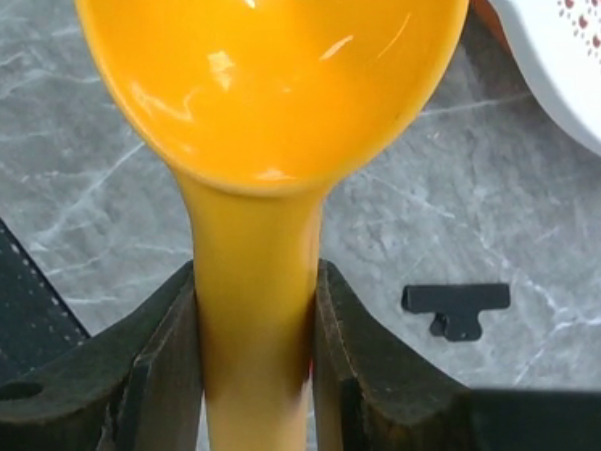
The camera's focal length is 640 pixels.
Between the spot at [200, 279] and the spot at [593, 41], the one lying at greater depth is the spot at [593, 41].
In this photo, of the spot at [21, 73] and the spot at [268, 248], the one closer to the camera is the spot at [268, 248].
From the look of it, the spot at [421, 181] is 47.1 centimeters from the camera.
The distance between the lens and the spot at [240, 247] is 10.8 centimeters.
The image puts the spot at [501, 255] at a depth of 52.4 centimeters.
